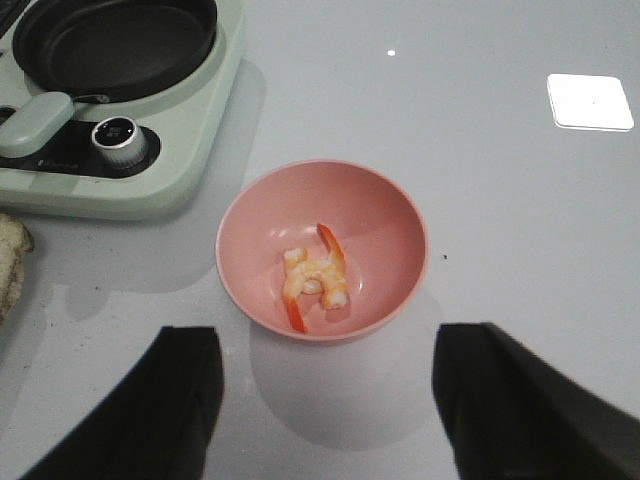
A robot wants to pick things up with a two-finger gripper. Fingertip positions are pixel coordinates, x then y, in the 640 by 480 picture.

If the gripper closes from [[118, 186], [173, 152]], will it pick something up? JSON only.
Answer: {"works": false, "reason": "misses"}

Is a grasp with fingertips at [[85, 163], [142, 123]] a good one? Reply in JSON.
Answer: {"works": true}

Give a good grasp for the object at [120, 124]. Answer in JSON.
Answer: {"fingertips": [[84, 162], [159, 133]]}

